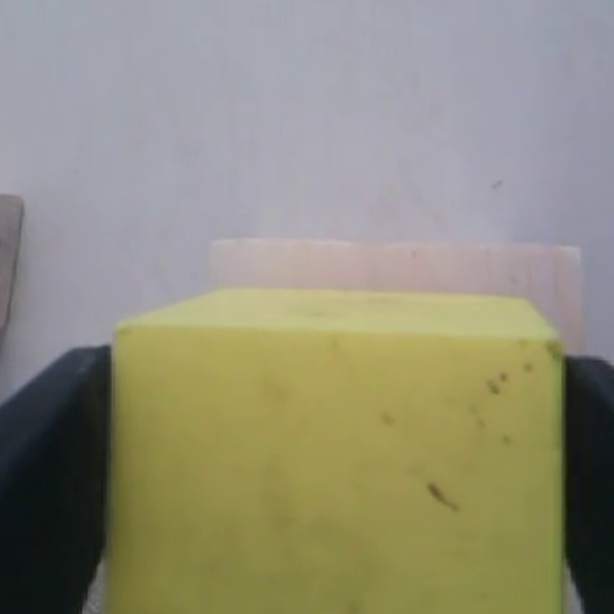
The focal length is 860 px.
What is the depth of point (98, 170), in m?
0.262
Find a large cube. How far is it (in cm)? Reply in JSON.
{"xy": [329, 408], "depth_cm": 9.8}
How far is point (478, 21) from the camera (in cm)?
26.1
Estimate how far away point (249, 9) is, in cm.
26.3
